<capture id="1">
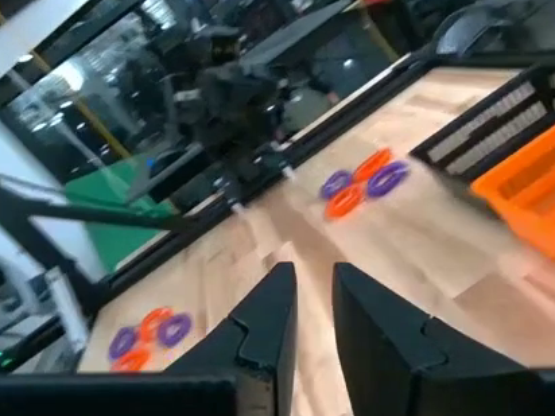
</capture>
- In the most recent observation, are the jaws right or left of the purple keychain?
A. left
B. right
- A
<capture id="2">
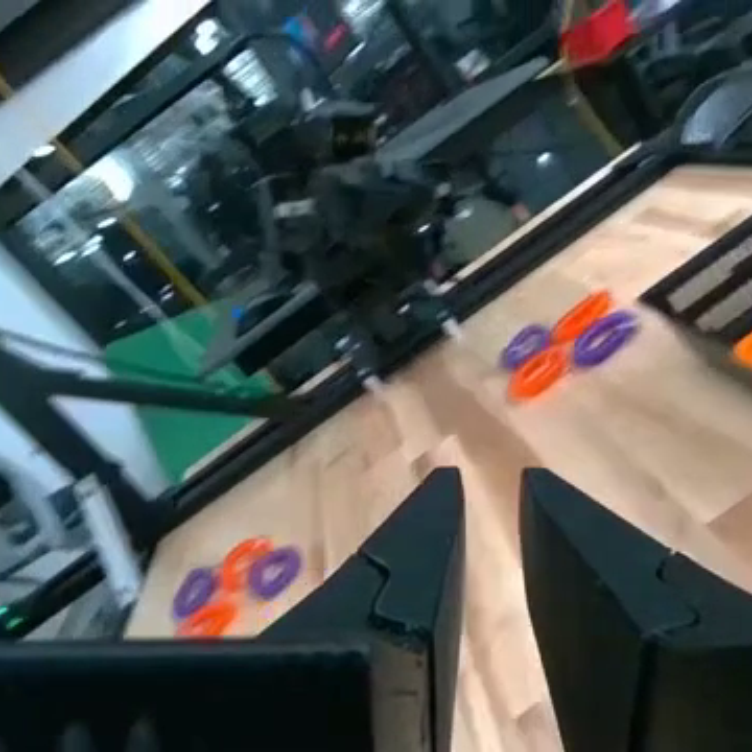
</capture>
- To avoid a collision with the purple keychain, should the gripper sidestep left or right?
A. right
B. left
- B
